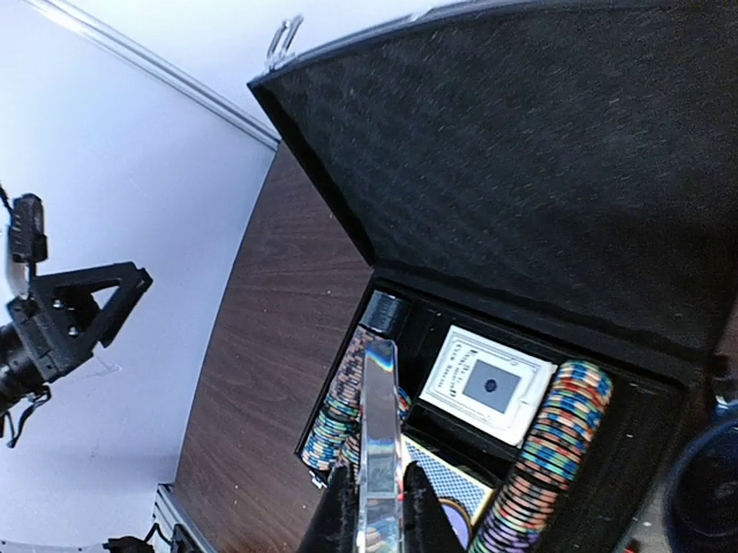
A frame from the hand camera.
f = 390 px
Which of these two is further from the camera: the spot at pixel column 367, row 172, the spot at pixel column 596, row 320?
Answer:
That's the spot at pixel column 367, row 172.
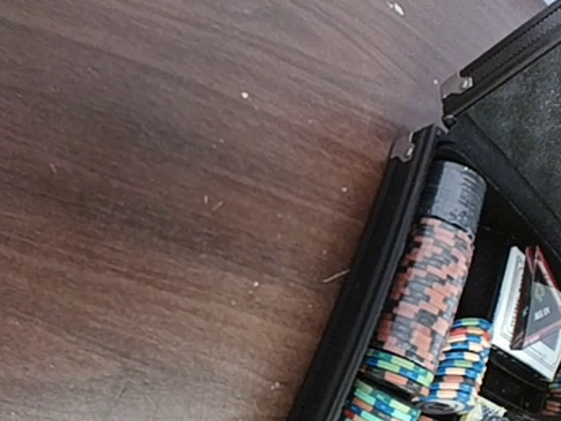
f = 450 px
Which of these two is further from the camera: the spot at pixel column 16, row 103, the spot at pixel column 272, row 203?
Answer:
That's the spot at pixel column 272, row 203.
